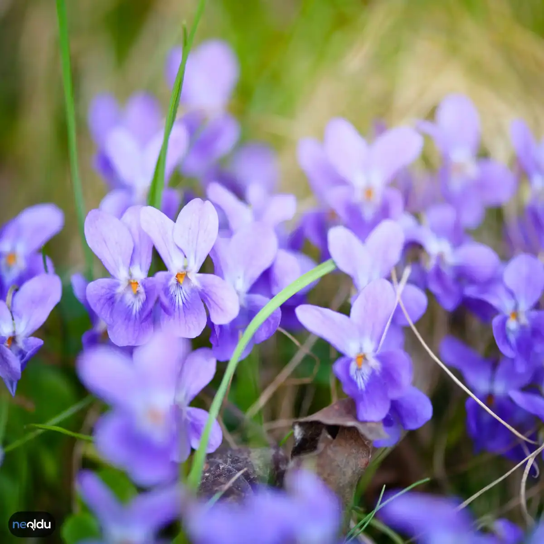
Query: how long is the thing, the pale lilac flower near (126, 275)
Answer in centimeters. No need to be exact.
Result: That's around 2 centimeters.
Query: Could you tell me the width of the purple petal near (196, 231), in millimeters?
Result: roughly 7 millimeters
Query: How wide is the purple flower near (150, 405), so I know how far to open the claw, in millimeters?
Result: Around 17 millimeters, I'd say.
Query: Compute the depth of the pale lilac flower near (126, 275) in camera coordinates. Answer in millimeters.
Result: It's 149 millimeters away.
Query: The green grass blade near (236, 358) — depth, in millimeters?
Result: Estimated at 138 millimeters.
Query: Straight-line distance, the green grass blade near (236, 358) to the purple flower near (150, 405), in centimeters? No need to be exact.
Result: About 2 centimeters, straight-line.
